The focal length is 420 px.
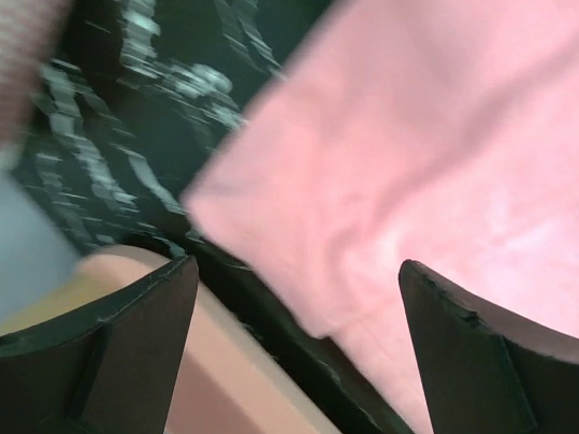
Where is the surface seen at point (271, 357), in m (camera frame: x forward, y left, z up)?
(0.330, 0.014, -0.110)

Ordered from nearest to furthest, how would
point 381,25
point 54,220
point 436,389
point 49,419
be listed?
point 49,419 < point 436,389 < point 381,25 < point 54,220

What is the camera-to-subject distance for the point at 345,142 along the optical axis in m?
0.222

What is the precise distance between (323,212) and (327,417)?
0.182 m

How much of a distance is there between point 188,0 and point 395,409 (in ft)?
0.958

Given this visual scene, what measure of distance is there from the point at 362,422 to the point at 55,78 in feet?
1.121

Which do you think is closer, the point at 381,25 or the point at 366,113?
the point at 381,25

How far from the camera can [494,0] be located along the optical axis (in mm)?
164

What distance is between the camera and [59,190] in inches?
14.41

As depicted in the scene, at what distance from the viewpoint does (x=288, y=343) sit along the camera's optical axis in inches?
12.37

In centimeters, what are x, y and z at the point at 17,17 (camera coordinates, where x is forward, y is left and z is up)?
(22.2, 14.3, 10.5)

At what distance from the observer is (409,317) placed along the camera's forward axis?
0.138m

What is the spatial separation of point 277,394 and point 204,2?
0.838ft

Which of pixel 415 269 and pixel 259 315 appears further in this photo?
pixel 259 315

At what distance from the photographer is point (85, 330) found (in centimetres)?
8.1

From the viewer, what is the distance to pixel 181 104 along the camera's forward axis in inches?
10.36

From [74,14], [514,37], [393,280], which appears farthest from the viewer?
[74,14]

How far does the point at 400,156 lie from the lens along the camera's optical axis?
0.694ft

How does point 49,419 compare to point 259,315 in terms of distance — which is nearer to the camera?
point 49,419

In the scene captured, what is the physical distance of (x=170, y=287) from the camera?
12.0 cm

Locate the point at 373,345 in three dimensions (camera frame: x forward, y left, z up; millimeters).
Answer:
(274, -55, -84)

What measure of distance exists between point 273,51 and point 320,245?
116 millimetres

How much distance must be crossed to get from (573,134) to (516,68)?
1.46 inches
